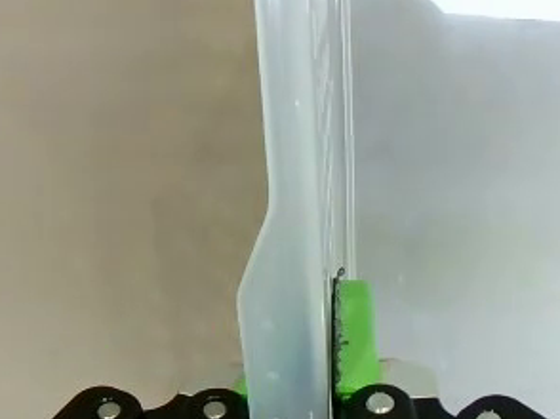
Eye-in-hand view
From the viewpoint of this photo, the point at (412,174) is 18 cm away.
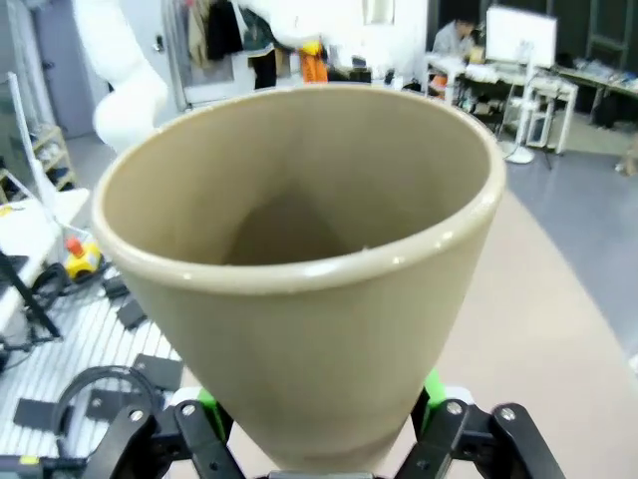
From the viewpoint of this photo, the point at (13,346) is 52 cm away.
